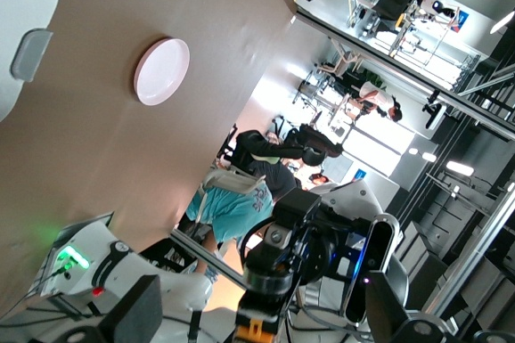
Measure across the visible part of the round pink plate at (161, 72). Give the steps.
True size ≈ 18.5 cm
Edges: (141, 102), (179, 39)
Apparent size = √((179 − 141)² + (102 − 39)²) = 74 px
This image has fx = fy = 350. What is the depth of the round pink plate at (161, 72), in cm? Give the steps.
Depth = focal length × true size / apparent size = 350 × 18.5 / 74 = 87.5 cm
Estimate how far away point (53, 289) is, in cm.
92.5
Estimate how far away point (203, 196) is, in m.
2.387
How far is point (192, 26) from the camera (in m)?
0.910
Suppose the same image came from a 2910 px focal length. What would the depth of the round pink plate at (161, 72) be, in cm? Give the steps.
Depth = focal length × true size / apparent size = 2910 × 18.5 / 74 = 727.5 cm
